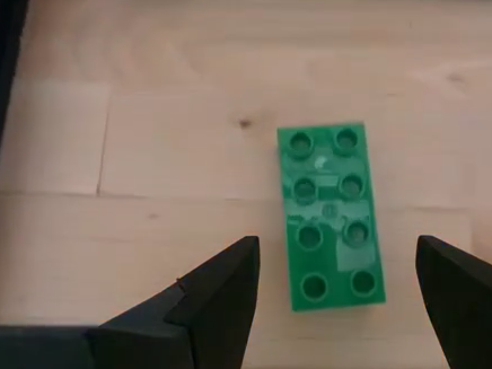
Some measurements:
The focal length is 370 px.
Operator: How far is the green block near (325, 214) beyond where the jaws currently end, along the gripper axis?
Robot: Approximately 24 millimetres
Operator: Measure the sideways offset of the green block near (325, 214) from the jaws.
Robot: 1 millimetre to the left
